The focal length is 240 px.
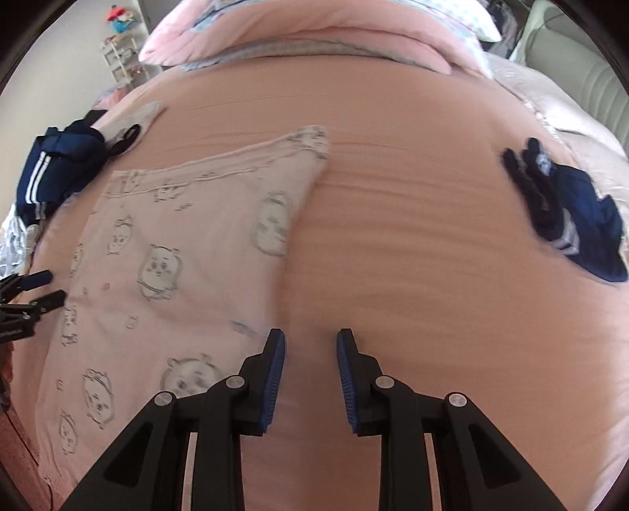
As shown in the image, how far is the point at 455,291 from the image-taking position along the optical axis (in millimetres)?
110

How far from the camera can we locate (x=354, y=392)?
74 millimetres

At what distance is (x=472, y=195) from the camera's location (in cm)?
14.0

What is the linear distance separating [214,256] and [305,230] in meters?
0.055

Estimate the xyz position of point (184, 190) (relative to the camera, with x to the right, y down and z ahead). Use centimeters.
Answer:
(-10.0, -6.8, 16.4)

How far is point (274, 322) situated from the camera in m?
0.114

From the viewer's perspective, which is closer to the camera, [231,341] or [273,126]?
[231,341]

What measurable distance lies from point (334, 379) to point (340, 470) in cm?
4.3

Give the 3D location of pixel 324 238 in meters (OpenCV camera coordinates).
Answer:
(0.007, -0.021, 0.131)

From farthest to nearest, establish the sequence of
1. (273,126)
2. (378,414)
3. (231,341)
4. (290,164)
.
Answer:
1. (273,126)
2. (290,164)
3. (231,341)
4. (378,414)

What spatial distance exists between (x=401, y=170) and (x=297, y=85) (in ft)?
0.742

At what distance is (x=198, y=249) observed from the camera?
0.138 metres

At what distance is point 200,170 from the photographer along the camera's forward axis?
0.565 feet

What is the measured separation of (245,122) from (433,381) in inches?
10.63

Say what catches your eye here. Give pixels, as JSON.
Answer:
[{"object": "pink quilt", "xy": [314, 27]}]

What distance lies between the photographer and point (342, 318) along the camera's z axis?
111 mm

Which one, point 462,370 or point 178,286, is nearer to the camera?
point 462,370

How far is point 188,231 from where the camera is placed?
145 millimetres
